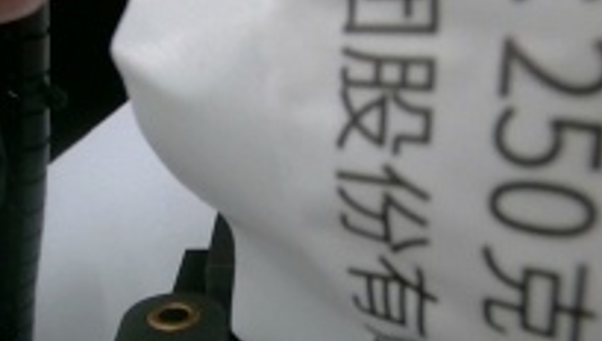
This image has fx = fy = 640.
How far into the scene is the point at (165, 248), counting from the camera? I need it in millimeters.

about 297 mm

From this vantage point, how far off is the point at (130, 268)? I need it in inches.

about 11.8 in

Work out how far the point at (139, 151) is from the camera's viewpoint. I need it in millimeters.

about 370 mm

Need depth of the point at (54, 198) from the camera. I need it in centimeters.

about 38.7 cm

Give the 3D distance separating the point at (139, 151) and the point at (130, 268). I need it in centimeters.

about 9.1 cm

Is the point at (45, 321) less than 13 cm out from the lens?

nope

